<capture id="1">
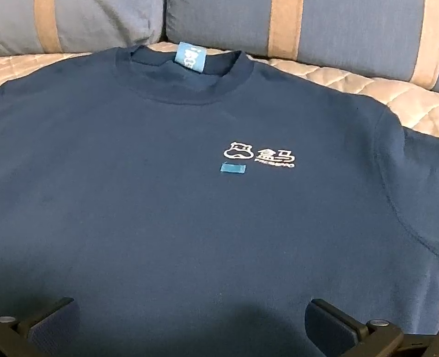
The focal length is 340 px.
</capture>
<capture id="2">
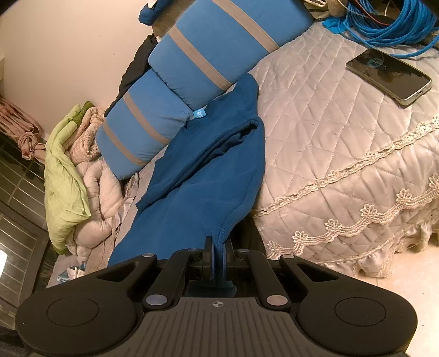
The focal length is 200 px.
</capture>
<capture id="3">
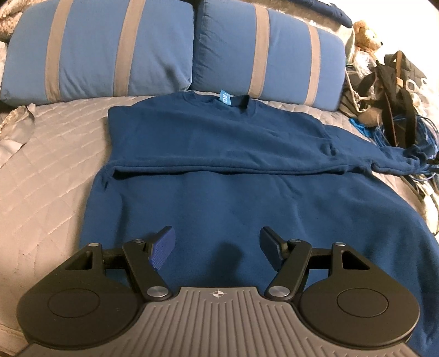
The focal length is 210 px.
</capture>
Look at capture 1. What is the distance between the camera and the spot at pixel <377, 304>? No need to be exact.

19 centimeters

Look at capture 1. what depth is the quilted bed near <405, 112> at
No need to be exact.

38 centimeters

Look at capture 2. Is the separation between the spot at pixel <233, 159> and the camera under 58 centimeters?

Yes

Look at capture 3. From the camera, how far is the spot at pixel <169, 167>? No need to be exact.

23 centimeters

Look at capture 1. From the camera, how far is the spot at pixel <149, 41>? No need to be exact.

52 centimeters

